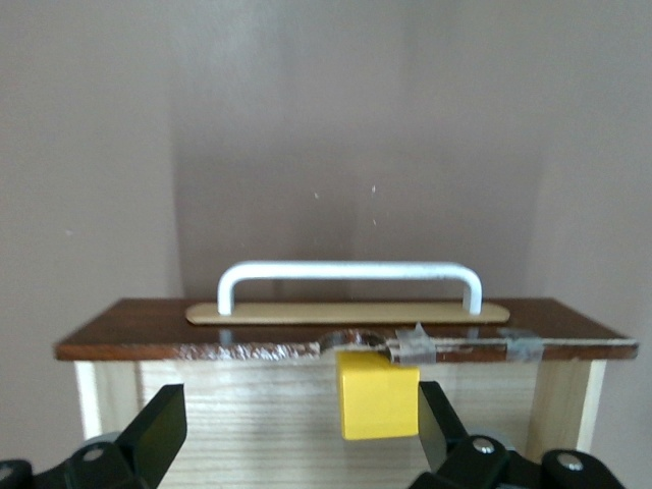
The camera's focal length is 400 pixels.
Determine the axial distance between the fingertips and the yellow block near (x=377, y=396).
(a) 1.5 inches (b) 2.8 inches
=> b
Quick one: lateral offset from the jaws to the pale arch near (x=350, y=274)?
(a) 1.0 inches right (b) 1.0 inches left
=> a
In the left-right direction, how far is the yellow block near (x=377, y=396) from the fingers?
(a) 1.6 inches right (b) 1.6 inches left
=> a
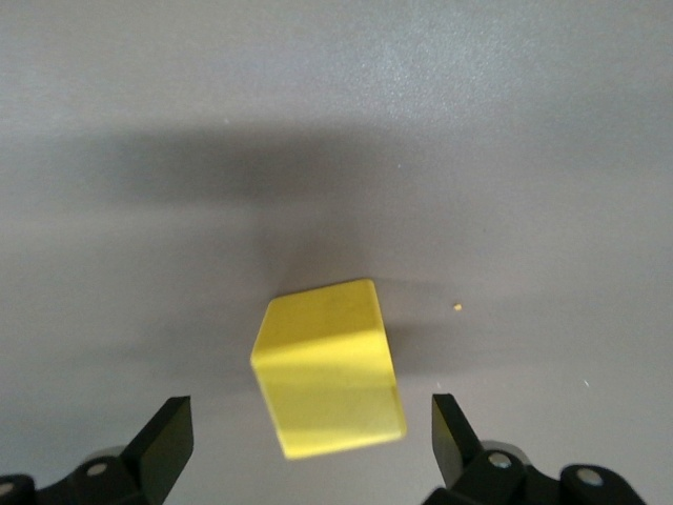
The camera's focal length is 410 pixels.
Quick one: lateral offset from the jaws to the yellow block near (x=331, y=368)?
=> 0.3 inches right.
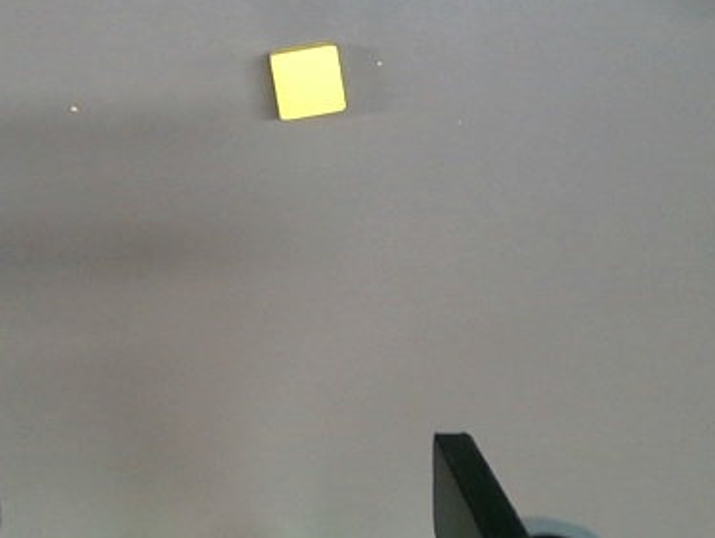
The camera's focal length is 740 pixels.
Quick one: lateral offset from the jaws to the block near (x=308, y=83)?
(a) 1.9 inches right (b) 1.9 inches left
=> a
